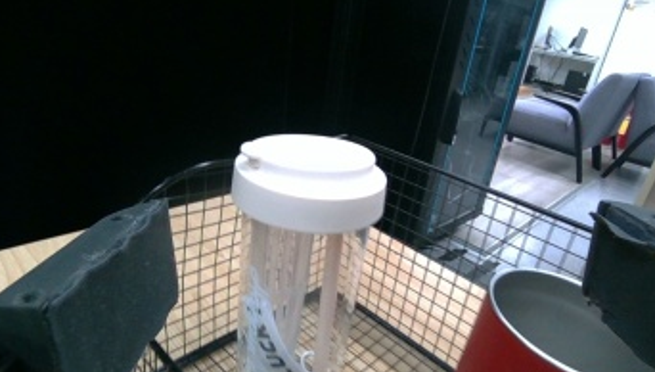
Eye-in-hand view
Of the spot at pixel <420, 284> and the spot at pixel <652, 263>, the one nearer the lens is the spot at pixel <652, 263>.
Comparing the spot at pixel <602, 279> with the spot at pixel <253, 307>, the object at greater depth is the spot at pixel <253, 307>.
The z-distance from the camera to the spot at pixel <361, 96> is 150.2 cm.
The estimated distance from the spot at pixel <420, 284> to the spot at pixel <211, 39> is 96.5 cm.
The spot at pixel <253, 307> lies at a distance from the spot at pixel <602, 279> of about 19.0 cm.
